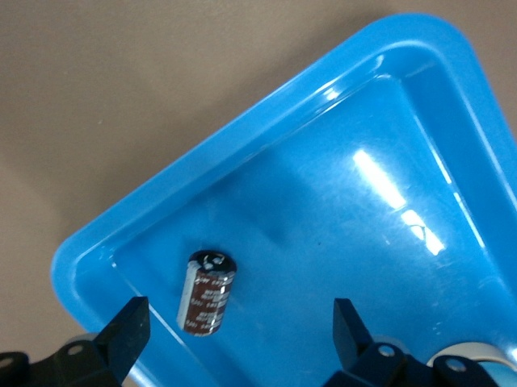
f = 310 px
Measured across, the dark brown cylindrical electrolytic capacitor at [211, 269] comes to 2.7 cm.
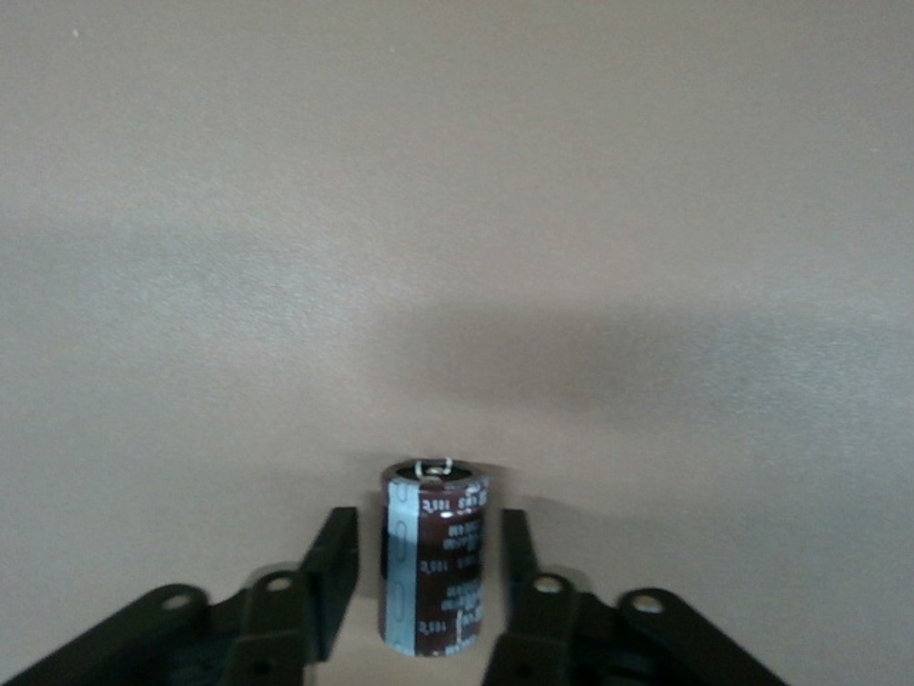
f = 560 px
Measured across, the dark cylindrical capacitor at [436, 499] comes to 2.7 cm.
